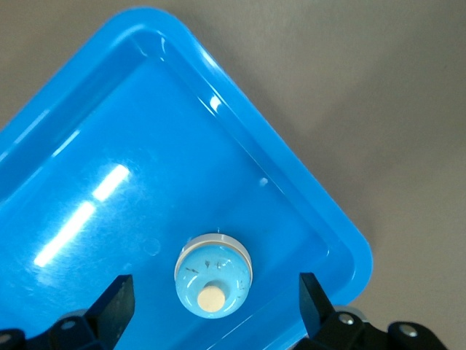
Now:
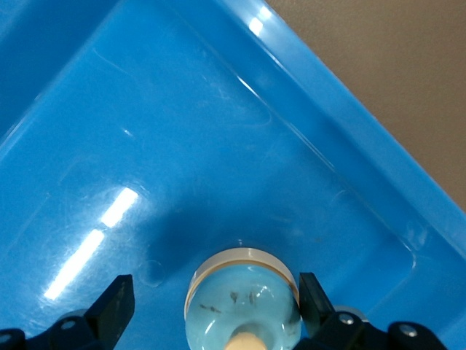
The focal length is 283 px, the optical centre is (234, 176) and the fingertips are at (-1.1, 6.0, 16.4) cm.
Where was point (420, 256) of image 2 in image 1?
[331, 247]
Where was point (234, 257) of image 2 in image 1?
[211, 239]
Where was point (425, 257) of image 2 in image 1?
[334, 249]
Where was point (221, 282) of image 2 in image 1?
[200, 254]
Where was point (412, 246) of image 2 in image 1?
[327, 241]
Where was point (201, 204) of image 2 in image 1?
[189, 203]
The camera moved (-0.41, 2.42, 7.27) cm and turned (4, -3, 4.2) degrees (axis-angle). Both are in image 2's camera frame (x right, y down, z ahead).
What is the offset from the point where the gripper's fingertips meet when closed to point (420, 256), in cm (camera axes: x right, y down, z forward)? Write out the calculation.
Same point in image 1: (331, 247)
Lens distortion: small
Without the rotation = (331, 247) rotated by (-4, 3, -4.2) degrees = (356, 262)
Shift in x = 356 - 420 = -64 px
Pixels from centre = 356 - 234 = 122 px
Depth = (focal length * move right - pixels from centre * move ahead) / shift = (283 * (-0.41) - 122 * 7.27) / (-64) = (-116.03 - 886.94) / (-64) = -1002.97 / (-64) = 15.7 cm
Right of the camera: about 10.5 cm
Down from the camera: about 4.5 cm
Offset = (right, down, depth) - fingertips = (10.5, 4.5, 15.7) - (-1.1, 6.0, 16.4) = (11.6, -1.5, -0.7) cm
Between the fingers? no
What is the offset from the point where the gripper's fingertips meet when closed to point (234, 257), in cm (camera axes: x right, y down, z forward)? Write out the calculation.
Same point in image 1: (211, 239)
Lens distortion: small
Without the rotation = (211, 239) rotated by (-4, 3, -4.2) degrees = (231, 261)
Shift in y = 261 - 257 = 4 px, too small to triangulate
Depth: about 15.0 cm
Right of the camera = (x - centre x) * depth / focal length = (234 - 234) * 15.0 / 283 = 0.0 cm
Down from the camera = (y - centre y) * depth / focal length = (257 - 176) * 15.0 / 283 = 4.3 cm
Offset = (right, down, depth) - fingertips = (0.0, 4.3, 15.0) - (-1.1, 6.0, 16.4) = (1.1, -1.7, -1.4) cm
Between the fingers? maybe
